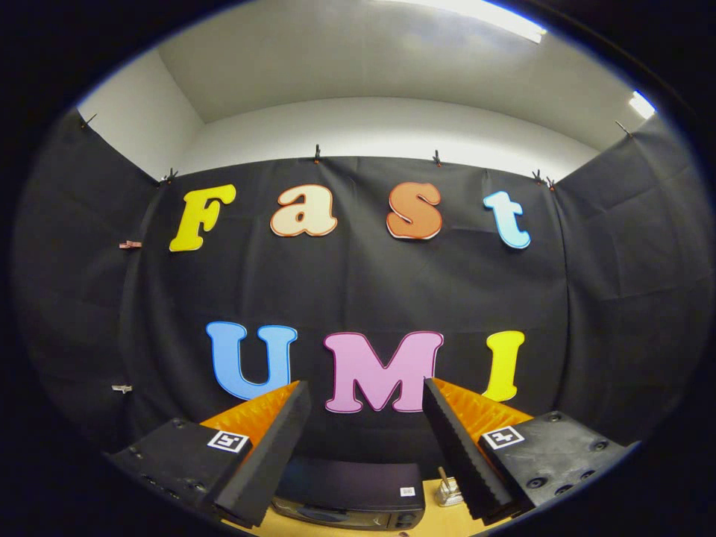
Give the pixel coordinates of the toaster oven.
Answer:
[351, 494]

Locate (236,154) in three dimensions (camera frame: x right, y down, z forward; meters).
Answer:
(-0.824, -0.877, 1.275)

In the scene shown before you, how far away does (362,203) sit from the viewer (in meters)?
0.790

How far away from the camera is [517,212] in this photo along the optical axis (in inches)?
29.91

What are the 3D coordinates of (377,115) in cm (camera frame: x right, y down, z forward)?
(12.0, -120.7, 131.7)

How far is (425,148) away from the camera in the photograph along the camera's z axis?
1.180 meters

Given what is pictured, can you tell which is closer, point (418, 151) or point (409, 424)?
point (409, 424)

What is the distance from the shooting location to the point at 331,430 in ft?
1.839

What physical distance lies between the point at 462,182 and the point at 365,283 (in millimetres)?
584

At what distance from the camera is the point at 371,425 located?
0.565 meters

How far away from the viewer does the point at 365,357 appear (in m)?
0.634

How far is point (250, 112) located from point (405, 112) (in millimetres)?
1296

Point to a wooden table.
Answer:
(436, 518)

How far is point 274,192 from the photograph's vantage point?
81.5 centimetres

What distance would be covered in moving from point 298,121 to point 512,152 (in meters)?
1.490

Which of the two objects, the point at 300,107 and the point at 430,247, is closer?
the point at 430,247

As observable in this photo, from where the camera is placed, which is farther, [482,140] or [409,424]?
[482,140]

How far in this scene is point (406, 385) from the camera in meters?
0.602

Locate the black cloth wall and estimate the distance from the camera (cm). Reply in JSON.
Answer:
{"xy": [362, 290], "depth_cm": 69.7}

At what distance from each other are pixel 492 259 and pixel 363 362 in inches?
21.87
